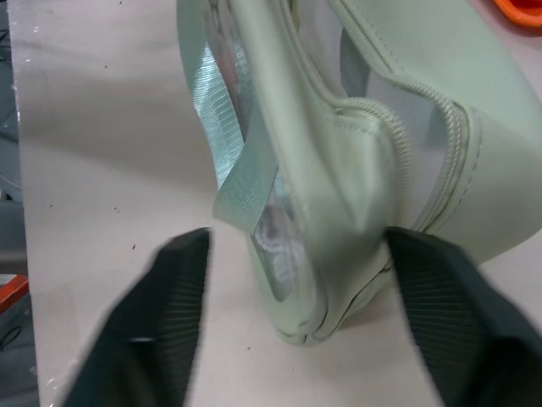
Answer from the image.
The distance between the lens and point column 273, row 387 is 19.1 cm.
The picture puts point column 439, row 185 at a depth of 9.4 cm.
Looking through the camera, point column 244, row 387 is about 19.1 cm away.
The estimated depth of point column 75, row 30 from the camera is 31.5 cm.
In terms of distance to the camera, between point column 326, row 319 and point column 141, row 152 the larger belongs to point column 141, row 152.
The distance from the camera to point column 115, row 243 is 23.2 cm.
